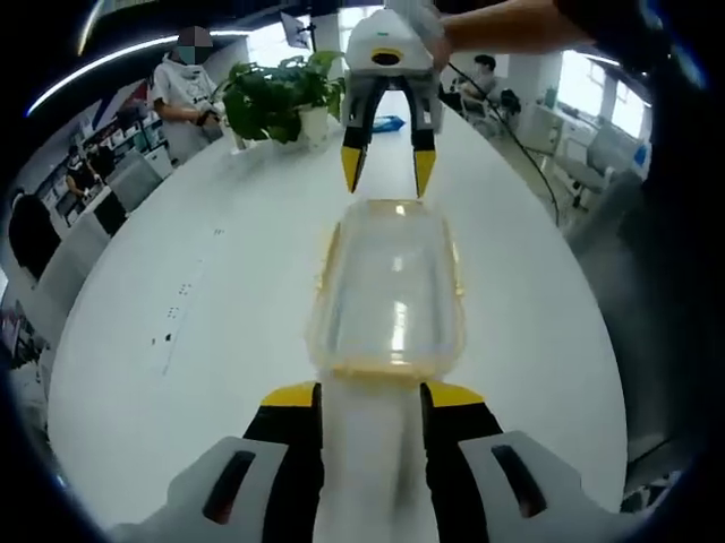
Question: Which is nearer to us in this shot, the point at [284, 96] or the point at [554, 303]?
Answer: The point at [554, 303].

Question: how far away is the point at [283, 306] from the camera in this shot
Answer: 25.7cm.

Question: What is the distance between the camera and the point at [315, 293]?
Answer: 26.7cm.

Question: Which is the far one, the point at [221, 145] or the point at [443, 337]?
Answer: The point at [221, 145].

Question: Camera-to-point at [247, 210] range?
Answer: 39.5cm.

